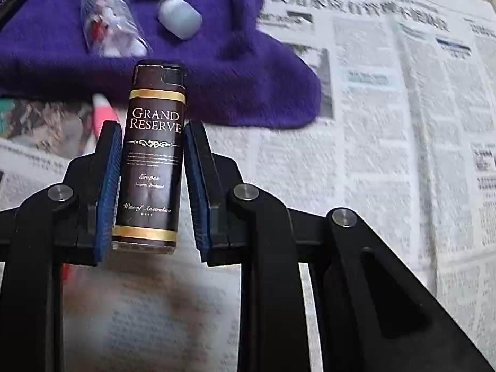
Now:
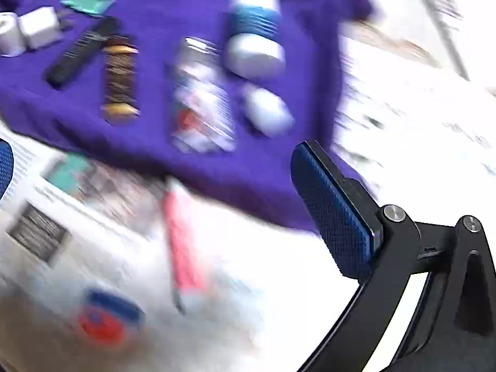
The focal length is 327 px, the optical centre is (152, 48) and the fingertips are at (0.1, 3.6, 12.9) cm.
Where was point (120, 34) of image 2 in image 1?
out of view
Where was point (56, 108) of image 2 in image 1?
out of view
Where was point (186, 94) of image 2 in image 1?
[92, 12]
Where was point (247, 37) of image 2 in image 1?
out of view
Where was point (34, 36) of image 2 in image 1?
out of view
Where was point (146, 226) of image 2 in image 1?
[78, 151]
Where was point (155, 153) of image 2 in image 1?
[69, 68]
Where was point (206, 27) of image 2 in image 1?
out of view
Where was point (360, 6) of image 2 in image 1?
out of view
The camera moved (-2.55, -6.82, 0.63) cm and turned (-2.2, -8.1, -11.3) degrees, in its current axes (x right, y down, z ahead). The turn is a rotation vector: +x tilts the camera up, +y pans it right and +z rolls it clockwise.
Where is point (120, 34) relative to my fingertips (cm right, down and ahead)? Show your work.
Same point in image 1: out of view, so can't triangulate
Depth by eye ~ 28.3 cm
Right of the camera = (x - centre x) * depth / focal length = (120 - 152) * 28.3 / 327 = -2.8 cm
Down from the camera = (y - centre y) * depth / focal length = (34 - 48) * 28.3 / 327 = -1.2 cm
From the fingertips = (right, down, depth) - fingertips = (-2.8, -1.2, 28.3) - (0.1, 3.6, 12.9) = (-2.9, -4.8, 15.4) cm
Would closing now pinch that exact spot? no
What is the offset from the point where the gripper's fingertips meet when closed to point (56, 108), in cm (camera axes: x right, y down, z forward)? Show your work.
Same point in image 1: out of view, so can't triangulate
Depth by eye ~ 20.9 cm
Right of the camera ~ -6.4 cm
Down from the camera ~ 4.0 cm
From the fingertips = (right, down, depth) - fingertips = (-6.4, 4.0, 20.9) - (0.1, 3.6, 12.9) = (-6.5, 0.4, 8.0) cm
Would closing now pinch that exact spot? no
